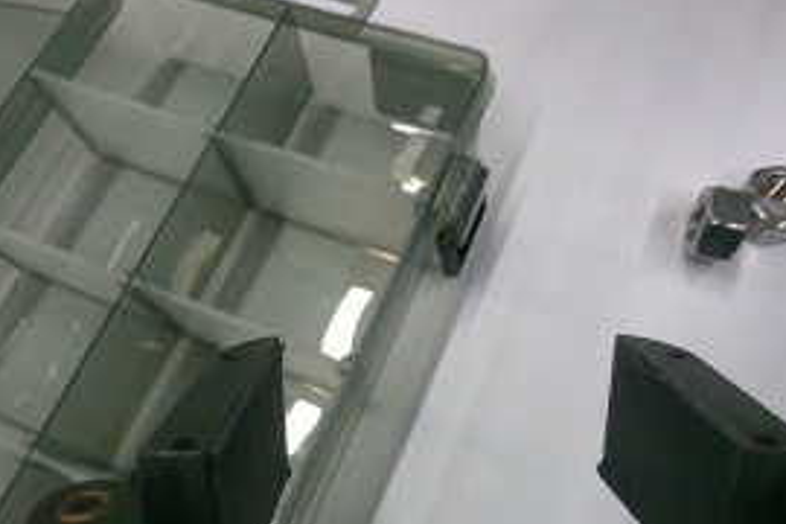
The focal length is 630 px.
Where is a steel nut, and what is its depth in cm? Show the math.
Location: (717, 225)
Endpoints: (712, 257), (725, 192)
Apparent size = √((725 - 712)² + (257 - 192)²) = 66 px
Physical size ≈ 1.9 cm
Depth = focal length × physical size / apparent size = 630 × 1.9 / 66 = 18.1 cm
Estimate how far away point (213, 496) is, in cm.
6.9
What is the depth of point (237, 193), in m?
0.199
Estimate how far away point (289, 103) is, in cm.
21.1
